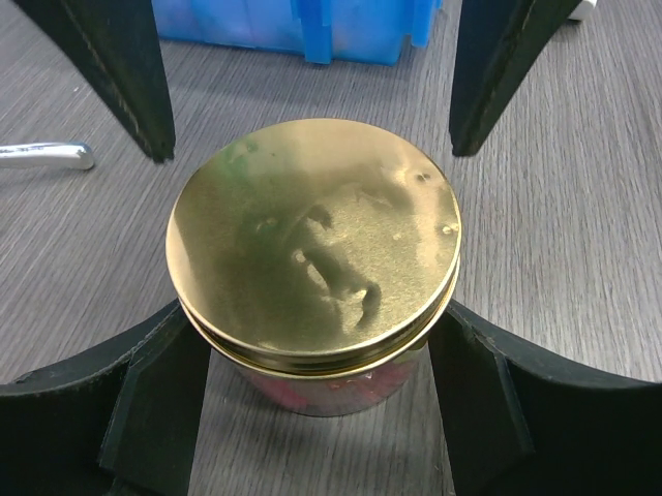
Q: If the gripper moves 25 centimeters in the direction it points, is it still short of the blue bin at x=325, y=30, or not? (Y/N)
A: N
Q: Is the gold lid positioned less than 10 centimeters from the arm's fingertips? (Y/N)
A: Y
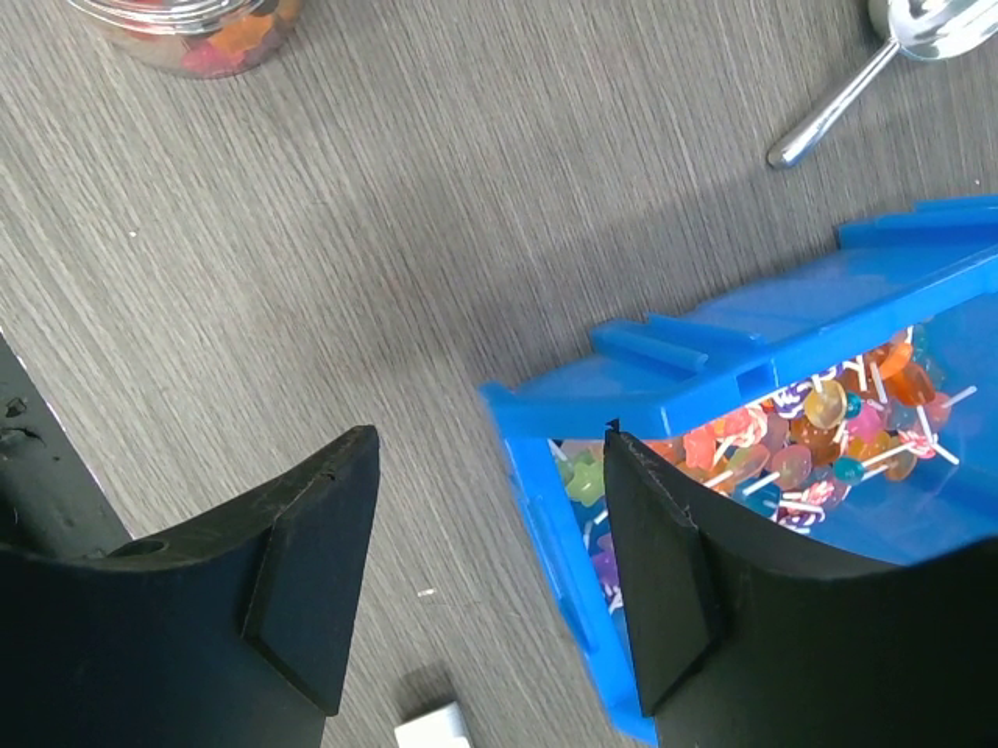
Q: If the gripper moves 10 centimeters in the direction it points, is it still short of the scoop, or not? (Y/N)
A: Y
Q: Is the jar positioned less than 30 centimeters from the arm's fingertips? (Y/N)
A: Y
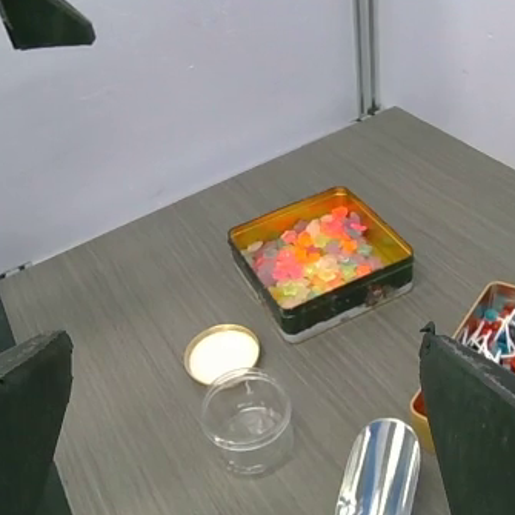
Q: If the gripper moves 20 centimeters in the direction it points, is it still short of the shiny metal scoop, or not? (Y/N)
A: N
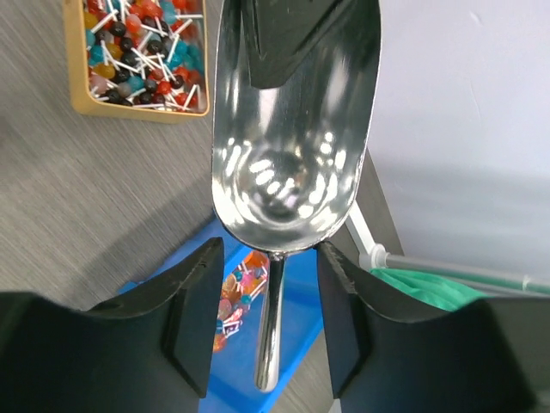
Q: If the gripper moves 5 centimeters in the direction it points, is it still short of the metal scoop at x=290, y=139, or not? (Y/N)
A: N
